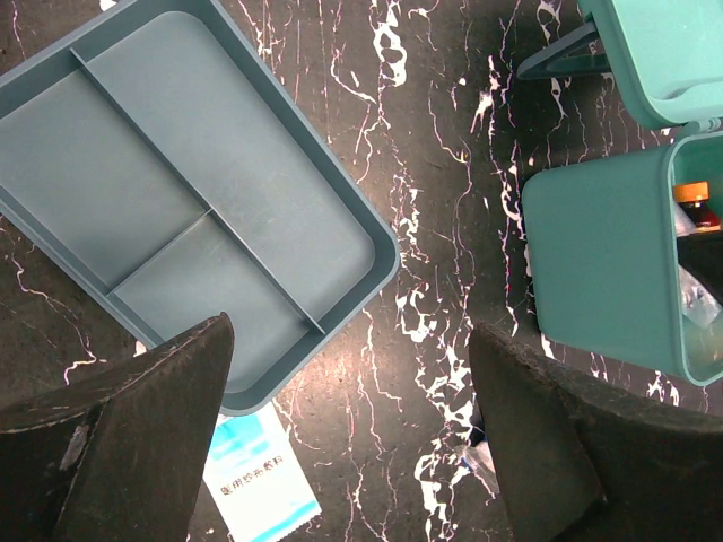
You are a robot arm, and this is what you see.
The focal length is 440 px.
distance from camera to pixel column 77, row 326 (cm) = 25
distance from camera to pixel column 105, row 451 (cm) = 8
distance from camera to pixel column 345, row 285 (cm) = 31
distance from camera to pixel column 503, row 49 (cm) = 35
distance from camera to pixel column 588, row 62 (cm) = 35
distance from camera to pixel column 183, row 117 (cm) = 26
